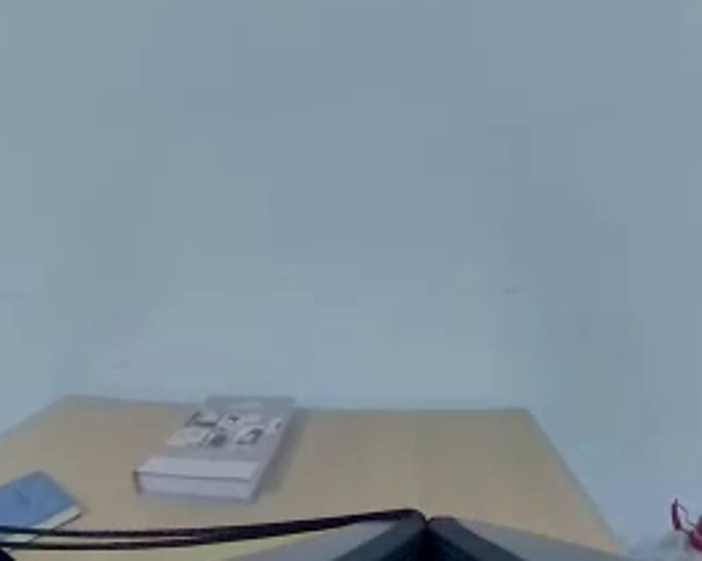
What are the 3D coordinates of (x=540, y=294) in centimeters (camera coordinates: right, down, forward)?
(35.6, 2.3, 71.3)

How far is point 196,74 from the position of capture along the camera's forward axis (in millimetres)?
758

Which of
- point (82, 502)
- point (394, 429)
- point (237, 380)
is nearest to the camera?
point (82, 502)

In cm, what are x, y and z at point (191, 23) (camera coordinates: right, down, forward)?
(-33.3, -51.0, 75.1)

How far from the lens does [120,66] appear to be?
0.78 meters

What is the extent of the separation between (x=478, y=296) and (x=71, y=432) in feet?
2.57

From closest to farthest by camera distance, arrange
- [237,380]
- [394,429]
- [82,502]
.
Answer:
[82,502], [394,429], [237,380]

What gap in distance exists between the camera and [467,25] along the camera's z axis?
0.69 meters

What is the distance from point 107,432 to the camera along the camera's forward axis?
0.67 meters

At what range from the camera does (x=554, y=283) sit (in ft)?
2.32

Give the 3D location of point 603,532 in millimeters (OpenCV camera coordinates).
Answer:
(280, 292, 359)

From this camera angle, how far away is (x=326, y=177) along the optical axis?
0.75 m

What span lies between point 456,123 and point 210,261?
1.732 feet

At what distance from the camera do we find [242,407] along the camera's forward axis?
2.274ft

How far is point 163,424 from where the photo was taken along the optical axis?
0.71 meters

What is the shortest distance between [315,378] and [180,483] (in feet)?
1.11

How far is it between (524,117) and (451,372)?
1.658 feet

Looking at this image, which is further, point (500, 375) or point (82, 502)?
point (500, 375)

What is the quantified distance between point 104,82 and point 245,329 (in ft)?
1.96

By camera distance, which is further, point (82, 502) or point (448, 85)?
point (448, 85)

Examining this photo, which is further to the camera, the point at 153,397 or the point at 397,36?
the point at 153,397

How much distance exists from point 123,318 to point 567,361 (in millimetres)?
911

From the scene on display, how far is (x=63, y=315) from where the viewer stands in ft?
2.79
